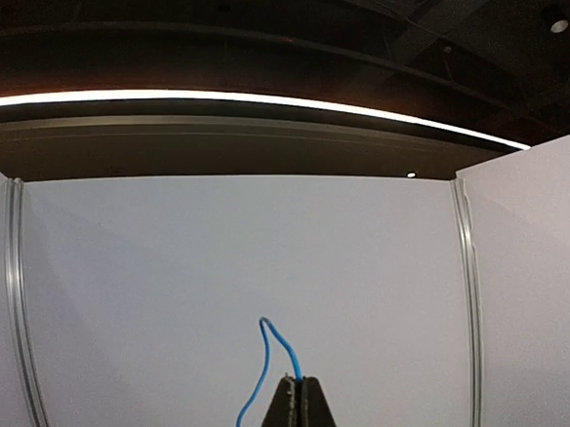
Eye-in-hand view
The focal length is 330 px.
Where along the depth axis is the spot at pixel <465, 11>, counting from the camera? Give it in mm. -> The spot at pixel <465, 11> sits about 1916 mm away.
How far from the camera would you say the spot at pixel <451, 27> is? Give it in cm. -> It's about 210.0 cm away.
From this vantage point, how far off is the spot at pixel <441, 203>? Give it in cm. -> Around 96.9 cm.
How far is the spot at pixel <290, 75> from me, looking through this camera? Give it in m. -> Its depth is about 2.868 m.
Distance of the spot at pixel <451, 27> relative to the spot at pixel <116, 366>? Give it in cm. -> That's roughly 288.5 cm.
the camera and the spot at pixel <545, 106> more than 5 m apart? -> Nope.
